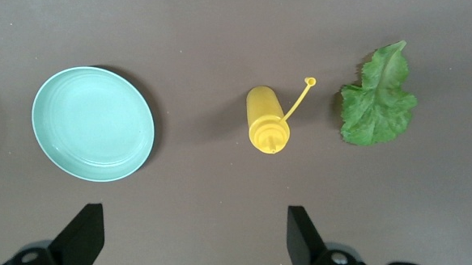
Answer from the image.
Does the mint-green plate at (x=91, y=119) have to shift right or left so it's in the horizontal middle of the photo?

Right

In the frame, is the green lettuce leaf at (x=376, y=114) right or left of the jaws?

Right

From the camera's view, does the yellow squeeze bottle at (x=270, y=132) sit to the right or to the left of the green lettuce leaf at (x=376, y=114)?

Left

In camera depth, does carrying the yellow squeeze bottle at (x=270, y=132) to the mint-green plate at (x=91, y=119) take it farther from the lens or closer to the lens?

Farther

